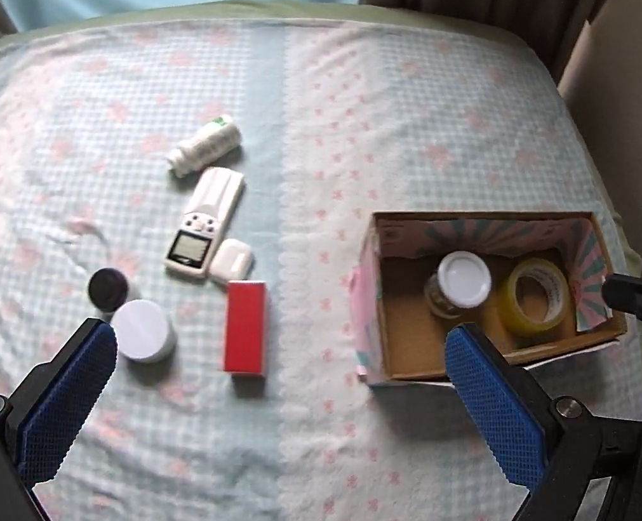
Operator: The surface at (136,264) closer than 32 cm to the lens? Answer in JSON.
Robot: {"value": false}
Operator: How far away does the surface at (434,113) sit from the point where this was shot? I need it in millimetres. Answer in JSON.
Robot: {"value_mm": 603}
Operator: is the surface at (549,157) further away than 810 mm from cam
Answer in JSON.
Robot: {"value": false}
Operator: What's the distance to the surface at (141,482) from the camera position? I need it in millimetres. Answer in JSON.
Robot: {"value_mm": 354}
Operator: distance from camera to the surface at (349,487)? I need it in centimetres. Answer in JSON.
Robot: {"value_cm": 38}
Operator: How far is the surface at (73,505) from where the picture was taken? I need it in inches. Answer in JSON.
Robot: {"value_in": 13}
